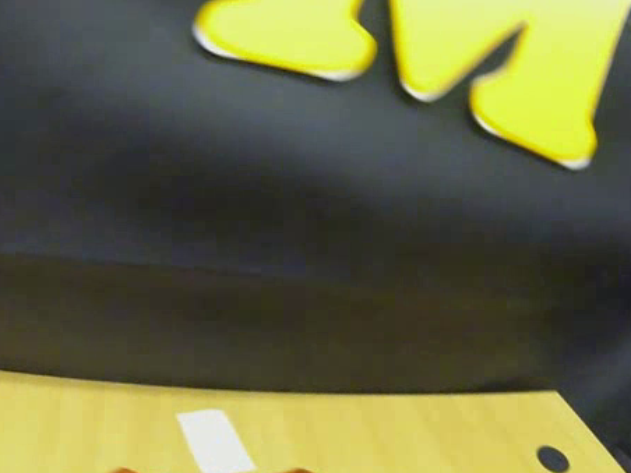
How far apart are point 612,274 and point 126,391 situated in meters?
0.535

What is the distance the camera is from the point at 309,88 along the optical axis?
271mm

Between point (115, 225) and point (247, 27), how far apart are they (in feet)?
0.552

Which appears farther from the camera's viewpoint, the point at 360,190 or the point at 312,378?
the point at 312,378

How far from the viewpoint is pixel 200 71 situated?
25.2cm

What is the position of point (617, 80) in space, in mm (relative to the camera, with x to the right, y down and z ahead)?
(264, -182, 319)

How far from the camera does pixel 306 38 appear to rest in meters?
0.256

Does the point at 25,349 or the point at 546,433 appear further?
the point at 546,433

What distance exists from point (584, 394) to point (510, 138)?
50.2 centimetres

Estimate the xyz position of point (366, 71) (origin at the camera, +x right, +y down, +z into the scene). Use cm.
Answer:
(3.0, -12.4, 27.4)

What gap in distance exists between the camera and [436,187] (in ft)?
1.075

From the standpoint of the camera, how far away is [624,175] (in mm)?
354

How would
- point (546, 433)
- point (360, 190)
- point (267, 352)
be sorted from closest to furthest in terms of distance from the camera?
point (360, 190) → point (267, 352) → point (546, 433)

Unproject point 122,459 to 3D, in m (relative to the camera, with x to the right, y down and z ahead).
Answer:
(-0.170, 0.203, 0.308)

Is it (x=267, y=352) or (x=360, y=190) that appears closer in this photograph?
(x=360, y=190)

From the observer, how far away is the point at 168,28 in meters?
0.235

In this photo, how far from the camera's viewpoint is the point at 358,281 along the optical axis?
0.357 meters

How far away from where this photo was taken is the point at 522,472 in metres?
0.412

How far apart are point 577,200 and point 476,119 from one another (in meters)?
0.142

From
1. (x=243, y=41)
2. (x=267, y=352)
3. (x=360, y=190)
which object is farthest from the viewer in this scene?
(x=267, y=352)

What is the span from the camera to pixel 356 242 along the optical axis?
335 millimetres

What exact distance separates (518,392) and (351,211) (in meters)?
0.450

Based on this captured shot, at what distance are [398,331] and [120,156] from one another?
29.3cm
